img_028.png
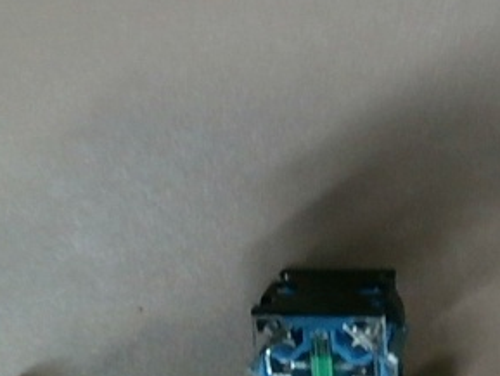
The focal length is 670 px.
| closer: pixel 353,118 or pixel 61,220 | pixel 353,118 |
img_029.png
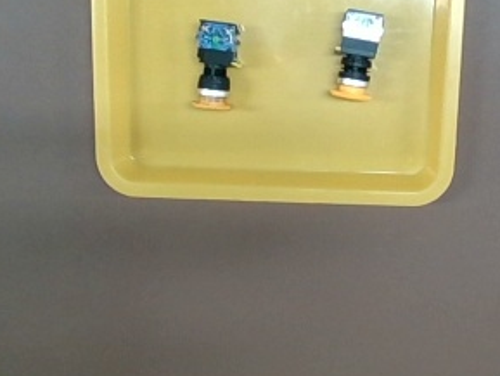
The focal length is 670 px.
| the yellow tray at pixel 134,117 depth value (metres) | 0.662 |
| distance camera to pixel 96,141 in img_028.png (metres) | 0.195 |
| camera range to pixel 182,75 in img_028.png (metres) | 0.182 |
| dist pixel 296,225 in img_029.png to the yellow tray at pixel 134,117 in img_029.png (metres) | 0.189 |
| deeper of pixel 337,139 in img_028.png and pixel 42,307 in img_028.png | pixel 42,307 in img_028.png |
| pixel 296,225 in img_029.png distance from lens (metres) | 0.660 |
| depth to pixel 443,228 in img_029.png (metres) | 0.639 |
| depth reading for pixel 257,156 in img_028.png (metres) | 0.181 |
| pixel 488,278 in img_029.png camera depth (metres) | 0.644 |
